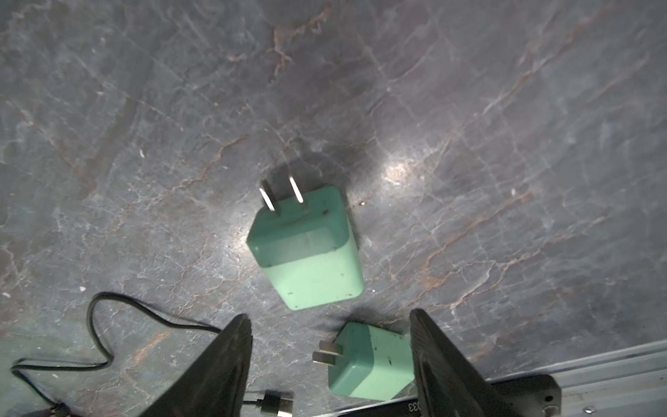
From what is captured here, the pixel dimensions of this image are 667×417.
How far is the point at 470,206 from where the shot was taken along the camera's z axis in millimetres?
115

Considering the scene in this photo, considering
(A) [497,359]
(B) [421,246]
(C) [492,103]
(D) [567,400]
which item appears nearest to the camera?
(C) [492,103]

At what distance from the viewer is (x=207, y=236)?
125 millimetres

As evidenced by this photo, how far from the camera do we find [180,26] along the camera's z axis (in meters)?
0.08

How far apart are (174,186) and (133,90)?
3.9 centimetres

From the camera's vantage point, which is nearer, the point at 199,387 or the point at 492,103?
the point at 199,387

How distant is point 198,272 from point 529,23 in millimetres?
185

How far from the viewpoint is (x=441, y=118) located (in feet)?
0.31

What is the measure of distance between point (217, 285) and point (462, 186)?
0.481ft

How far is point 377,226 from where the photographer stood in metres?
0.12

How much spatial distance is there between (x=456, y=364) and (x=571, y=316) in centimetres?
15.6

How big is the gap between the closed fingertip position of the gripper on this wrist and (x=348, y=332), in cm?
6.6

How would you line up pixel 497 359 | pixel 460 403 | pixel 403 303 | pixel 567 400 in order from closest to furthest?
pixel 460 403 → pixel 403 303 → pixel 497 359 → pixel 567 400

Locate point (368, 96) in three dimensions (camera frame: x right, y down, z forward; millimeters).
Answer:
(16, -39, 91)

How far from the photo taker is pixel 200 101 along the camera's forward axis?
93 millimetres

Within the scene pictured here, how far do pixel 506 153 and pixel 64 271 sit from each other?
0.25 metres

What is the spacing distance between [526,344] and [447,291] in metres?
0.09

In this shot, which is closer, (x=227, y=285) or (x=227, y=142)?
(x=227, y=142)

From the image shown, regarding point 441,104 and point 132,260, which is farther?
point 132,260

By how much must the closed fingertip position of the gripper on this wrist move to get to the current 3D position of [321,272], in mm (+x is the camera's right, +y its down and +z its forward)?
(-4, -22, 5)

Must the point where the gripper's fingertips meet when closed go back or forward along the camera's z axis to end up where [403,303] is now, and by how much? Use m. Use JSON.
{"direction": "forward", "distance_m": 0.055}

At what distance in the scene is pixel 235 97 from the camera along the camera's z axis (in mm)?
92

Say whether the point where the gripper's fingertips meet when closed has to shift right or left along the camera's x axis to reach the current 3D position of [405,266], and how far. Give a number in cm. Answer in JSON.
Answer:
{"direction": "right", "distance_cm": 4.4}

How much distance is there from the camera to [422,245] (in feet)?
0.42

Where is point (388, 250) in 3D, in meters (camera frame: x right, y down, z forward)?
(0.033, 0.025, 0.129)

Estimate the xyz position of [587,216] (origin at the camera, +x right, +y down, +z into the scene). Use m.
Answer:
(0.131, 0.007, 0.117)

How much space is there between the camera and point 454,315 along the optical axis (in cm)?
15.5
